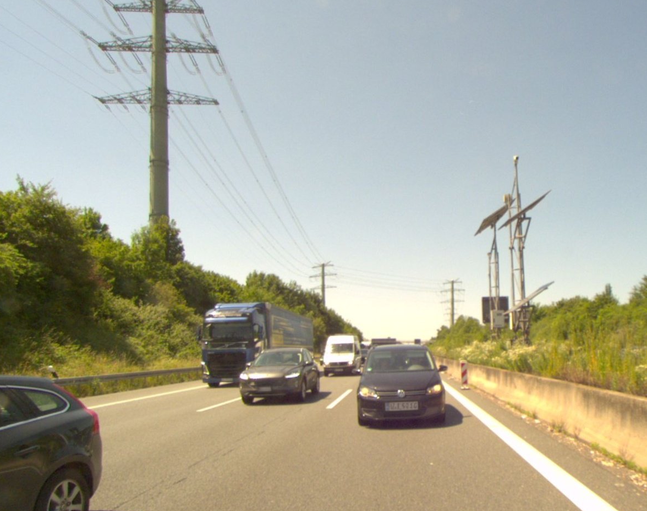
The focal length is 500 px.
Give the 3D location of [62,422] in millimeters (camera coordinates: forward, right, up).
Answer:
(4645, -2232, -1484)

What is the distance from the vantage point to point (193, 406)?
1626cm

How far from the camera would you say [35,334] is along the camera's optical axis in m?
27.8

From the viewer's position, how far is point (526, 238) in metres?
15.0

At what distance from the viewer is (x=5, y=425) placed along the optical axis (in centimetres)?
398

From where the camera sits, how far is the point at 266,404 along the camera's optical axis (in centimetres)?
1579

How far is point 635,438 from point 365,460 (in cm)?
371

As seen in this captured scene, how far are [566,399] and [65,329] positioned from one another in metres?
29.0

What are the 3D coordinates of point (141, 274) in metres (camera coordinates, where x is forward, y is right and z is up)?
(45.28, -14.61, -1.96)

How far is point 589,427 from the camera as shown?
6.56m

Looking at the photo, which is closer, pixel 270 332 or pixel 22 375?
pixel 22 375

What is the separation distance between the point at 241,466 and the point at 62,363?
21.8 m

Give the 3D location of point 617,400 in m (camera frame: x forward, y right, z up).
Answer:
(6.37, 4.22, -2.03)

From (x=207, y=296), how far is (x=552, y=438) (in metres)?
58.7

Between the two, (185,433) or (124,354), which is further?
(124,354)

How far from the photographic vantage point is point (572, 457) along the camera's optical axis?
6305 millimetres

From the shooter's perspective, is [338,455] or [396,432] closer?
[338,455]

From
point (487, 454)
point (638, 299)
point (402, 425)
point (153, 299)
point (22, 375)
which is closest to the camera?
point (487, 454)

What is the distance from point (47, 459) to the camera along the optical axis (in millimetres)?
4097

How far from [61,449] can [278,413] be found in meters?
9.22

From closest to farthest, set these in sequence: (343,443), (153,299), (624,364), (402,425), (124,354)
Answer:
(624,364) → (343,443) → (402,425) → (124,354) → (153,299)

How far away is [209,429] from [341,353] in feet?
63.0

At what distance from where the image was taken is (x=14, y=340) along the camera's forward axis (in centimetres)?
2551
